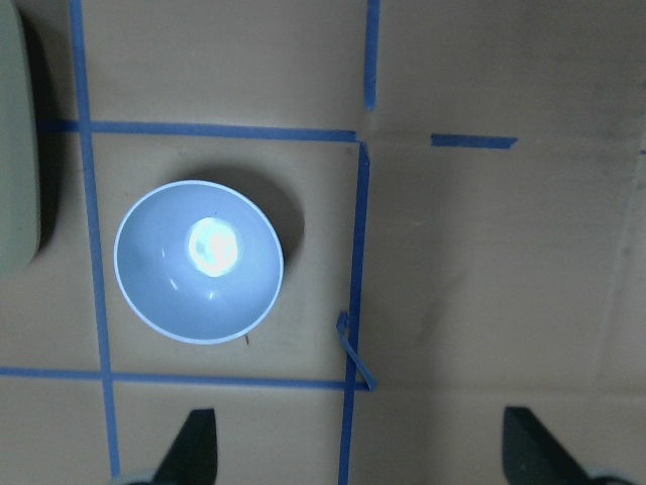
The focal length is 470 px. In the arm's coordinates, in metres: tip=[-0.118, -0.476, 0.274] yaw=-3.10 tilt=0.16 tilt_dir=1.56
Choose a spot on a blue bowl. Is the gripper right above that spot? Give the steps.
Blue bowl: pixel (198, 255)
Spot straight below the gripper: (341, 230)
Gap right in the picture ~ -0.130 m
Gap up in the picture ~ -0.022 m
Picture right, in the arm's axes = (cos(yaw), sin(yaw)) = (cos(-3.10), sin(-3.10)) = (-0.999, -0.042)
Picture up, in the arm's axes = (-sin(yaw), cos(yaw)) = (0.042, -0.999)
Move = gap right * picture right + gap up * picture up = -0.130 * (-0.999, -0.042) + (-0.022) * (0.042, -0.999) = (0.129, 0.027) m
Goal = tip + move = (-0.118, -0.476) + (0.129, 0.027) = (0.011, -0.449) m
Distance to move = sqrt(0.129**2 + 0.027**2) = 0.132 m
Lined up (within 0.02 m)? 0.132 >= 0.02, so no
